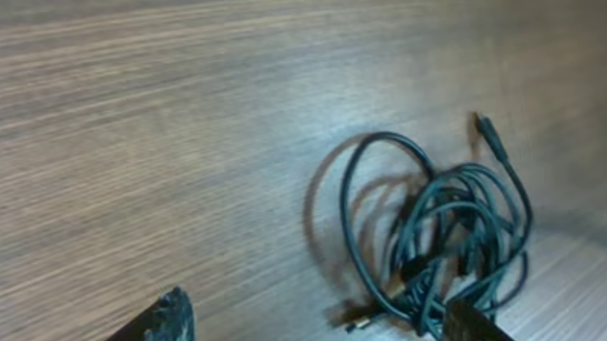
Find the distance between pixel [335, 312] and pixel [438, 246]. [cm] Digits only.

10.3

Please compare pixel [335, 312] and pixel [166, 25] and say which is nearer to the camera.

pixel [166, 25]

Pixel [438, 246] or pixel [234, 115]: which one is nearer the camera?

pixel [234, 115]

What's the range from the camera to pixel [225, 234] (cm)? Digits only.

28.4

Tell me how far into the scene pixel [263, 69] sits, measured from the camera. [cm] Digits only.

30.2

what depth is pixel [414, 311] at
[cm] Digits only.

34.3

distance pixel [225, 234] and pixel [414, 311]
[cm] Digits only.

14.6

